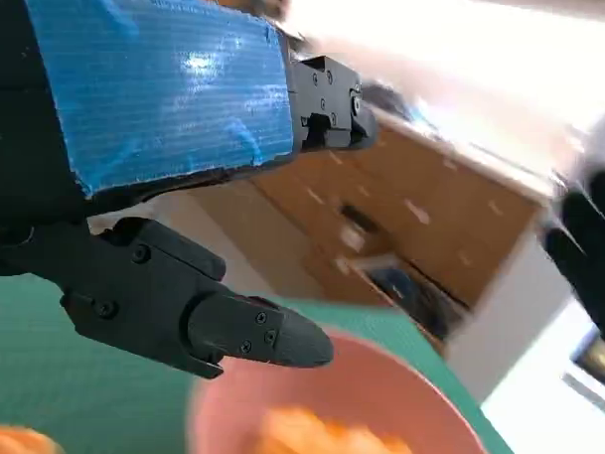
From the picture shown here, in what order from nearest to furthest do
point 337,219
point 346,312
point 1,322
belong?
1. point 1,322
2. point 346,312
3. point 337,219

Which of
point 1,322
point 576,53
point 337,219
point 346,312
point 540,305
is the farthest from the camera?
point 337,219

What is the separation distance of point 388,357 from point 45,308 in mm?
306

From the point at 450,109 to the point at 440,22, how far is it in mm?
437

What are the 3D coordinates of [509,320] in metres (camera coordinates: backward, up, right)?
(-0.857, -0.206, 0.455)

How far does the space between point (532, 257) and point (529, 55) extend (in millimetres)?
1163

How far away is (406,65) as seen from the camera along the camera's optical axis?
2.044m

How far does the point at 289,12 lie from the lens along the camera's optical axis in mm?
2747

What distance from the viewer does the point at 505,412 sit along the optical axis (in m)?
0.945

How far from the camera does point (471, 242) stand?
63.51 inches

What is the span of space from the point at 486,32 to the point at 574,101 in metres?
0.507

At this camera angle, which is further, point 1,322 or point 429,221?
point 429,221

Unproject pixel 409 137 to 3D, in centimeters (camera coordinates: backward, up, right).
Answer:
(-183.1, 41.8, 50.1)

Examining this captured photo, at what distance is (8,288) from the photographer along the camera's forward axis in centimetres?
34.8

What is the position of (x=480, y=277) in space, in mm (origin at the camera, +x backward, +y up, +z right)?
(-1583, -206, 721)

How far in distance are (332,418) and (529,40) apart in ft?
5.915

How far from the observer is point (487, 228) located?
5.143 feet

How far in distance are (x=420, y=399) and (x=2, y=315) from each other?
13.81 inches

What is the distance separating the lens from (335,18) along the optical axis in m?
2.413

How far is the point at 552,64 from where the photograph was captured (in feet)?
5.000

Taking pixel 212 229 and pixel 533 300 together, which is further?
pixel 212 229

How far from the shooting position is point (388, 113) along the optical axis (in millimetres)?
2093

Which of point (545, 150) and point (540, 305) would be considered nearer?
point (540, 305)
